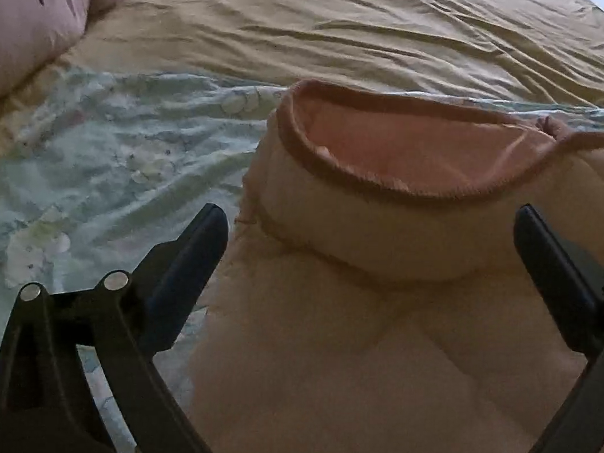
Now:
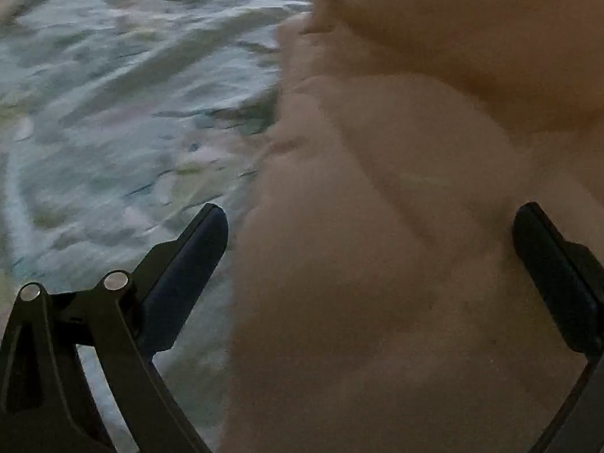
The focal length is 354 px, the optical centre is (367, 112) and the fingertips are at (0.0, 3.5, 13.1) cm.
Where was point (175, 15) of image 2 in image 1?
[172, 157]
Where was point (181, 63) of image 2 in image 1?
[178, 203]
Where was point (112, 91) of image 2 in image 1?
[129, 222]
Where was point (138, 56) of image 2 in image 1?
[146, 193]
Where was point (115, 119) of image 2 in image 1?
[132, 245]
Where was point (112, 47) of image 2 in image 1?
[126, 182]
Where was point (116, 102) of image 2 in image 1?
[132, 231]
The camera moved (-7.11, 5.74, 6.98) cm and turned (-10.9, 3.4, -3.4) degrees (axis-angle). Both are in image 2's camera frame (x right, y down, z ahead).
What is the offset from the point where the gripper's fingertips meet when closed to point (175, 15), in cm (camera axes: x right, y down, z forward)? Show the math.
Same point in image 1: (172, 157)
Lens distortion: too large to triangulate
Depth by eye: about 27.5 cm
Right of the camera: about -17.3 cm
Down from the camera: about -8.7 cm
Offset = (right, down, depth) - fingertips = (-17.3, -8.7, 27.5) - (0.0, 3.5, 13.1) = (-17.3, -12.2, 14.4) cm
Is that point where the fingertips would close? no
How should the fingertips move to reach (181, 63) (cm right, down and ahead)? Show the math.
Same point in image 1: (178, 203)
Lens distortion: too large to triangulate
Depth by eye: about 24.2 cm
Right of the camera: about -14.3 cm
Down from the camera: about -3.7 cm
Offset = (right, down, depth) - fingertips = (-14.3, -3.7, 24.2) - (0.0, 3.5, 13.1) = (-14.3, -7.2, 11.1) cm
Is that point where the fingertips would close? no
